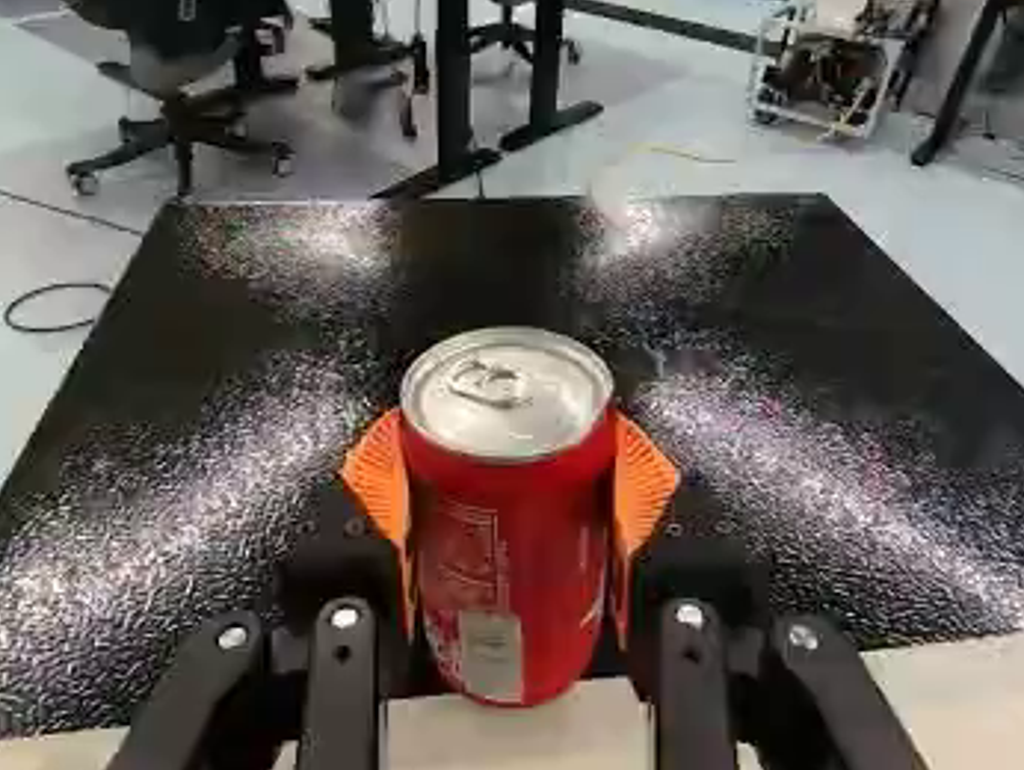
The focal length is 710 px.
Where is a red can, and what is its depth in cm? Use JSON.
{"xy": [513, 528], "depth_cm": 17.0}
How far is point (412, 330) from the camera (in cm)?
37.9
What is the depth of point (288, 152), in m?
2.29
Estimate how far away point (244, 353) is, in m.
0.36
